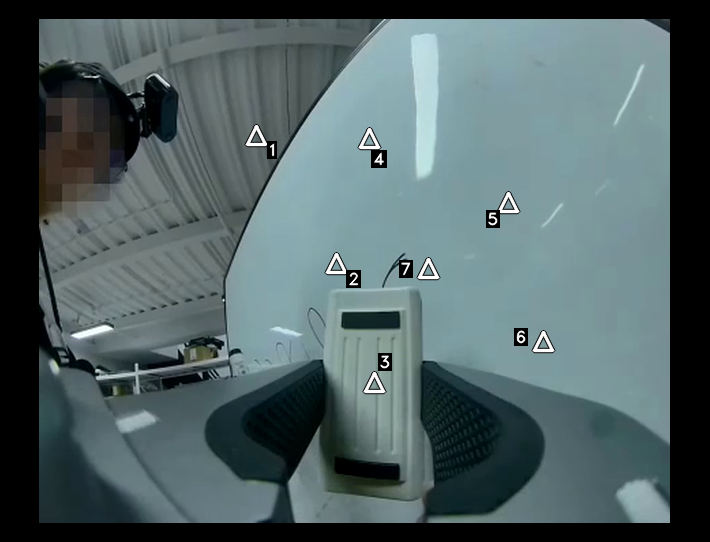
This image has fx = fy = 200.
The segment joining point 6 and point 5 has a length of 93 mm.
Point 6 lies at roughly 90 mm from the camera.
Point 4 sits 226 mm from the camera.
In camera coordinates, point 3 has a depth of 87 mm.
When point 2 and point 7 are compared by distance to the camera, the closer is point 7.
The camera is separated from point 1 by 1293 mm.
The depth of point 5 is 113 mm.
